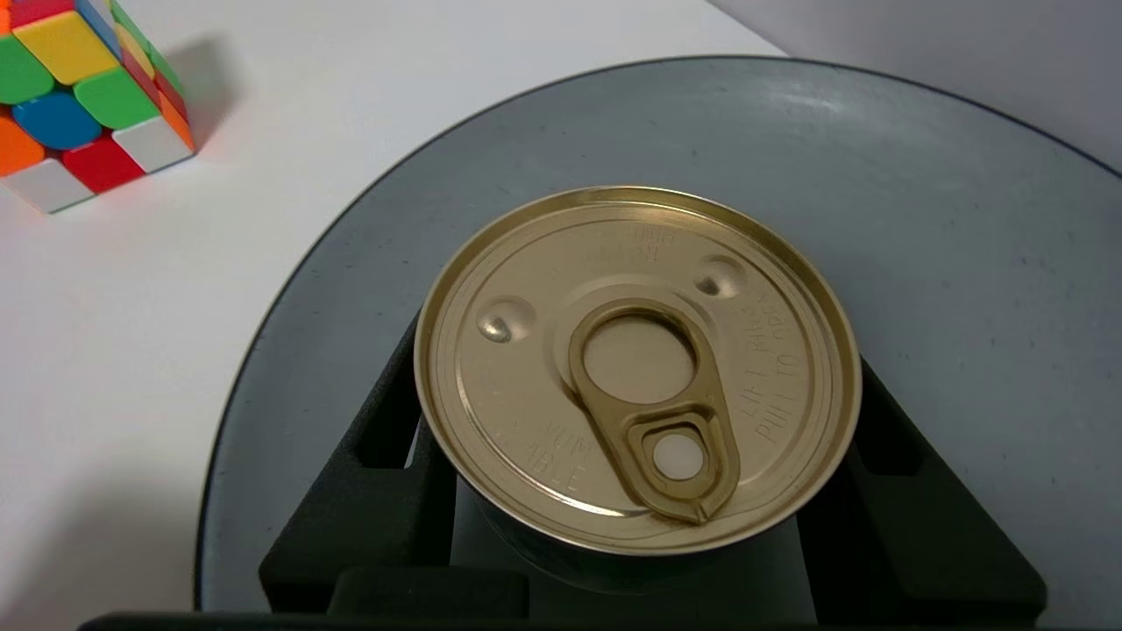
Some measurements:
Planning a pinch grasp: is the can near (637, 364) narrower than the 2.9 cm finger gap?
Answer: No.
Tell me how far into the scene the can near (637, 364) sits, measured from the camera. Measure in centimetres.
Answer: 9.4 cm.
